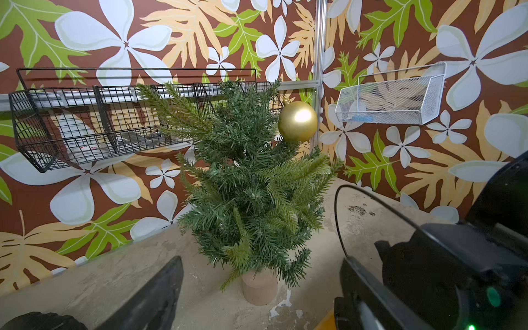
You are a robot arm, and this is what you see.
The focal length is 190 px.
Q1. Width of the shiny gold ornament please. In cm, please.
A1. 5.5

